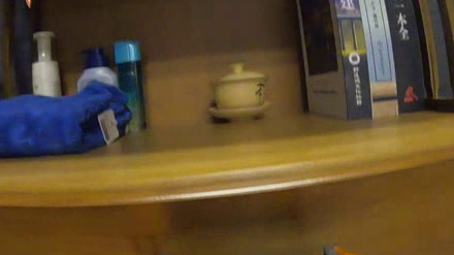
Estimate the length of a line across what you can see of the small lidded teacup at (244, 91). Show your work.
Real size: about 7.5 cm
Endpoints: (212, 94), (264, 90)
Size in the image = sqrt((264 - 212)^2 + (94 - 90)^2) = 52 px
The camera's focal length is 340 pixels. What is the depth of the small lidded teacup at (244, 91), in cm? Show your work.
Depth = focal length * real size / size in the image = 340 * 7.5 / 52 = 49.0 cm
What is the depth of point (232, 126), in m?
0.43
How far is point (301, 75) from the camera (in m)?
0.58
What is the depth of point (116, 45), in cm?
49.2
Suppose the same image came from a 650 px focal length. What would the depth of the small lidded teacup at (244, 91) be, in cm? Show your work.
Depth = focal length * real size / size in the image = 650 * 7.5 / 52 = 93.8 cm
